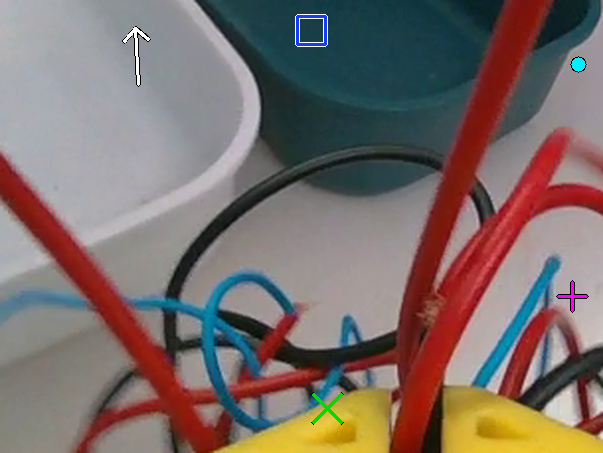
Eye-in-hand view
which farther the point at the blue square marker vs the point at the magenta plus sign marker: the point at the blue square marker
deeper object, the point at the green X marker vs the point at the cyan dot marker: the point at the cyan dot marker
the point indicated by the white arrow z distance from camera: 13.4 inches
